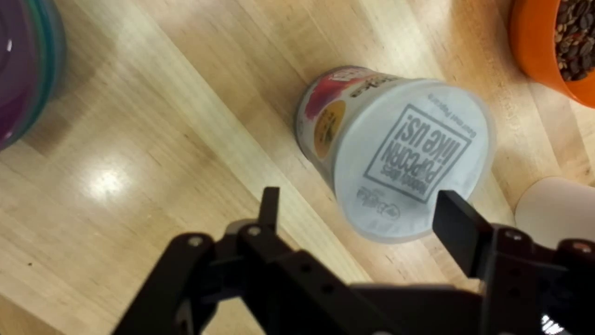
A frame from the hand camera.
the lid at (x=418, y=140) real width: 0.078 m.
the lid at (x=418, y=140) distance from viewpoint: 0.153 m.
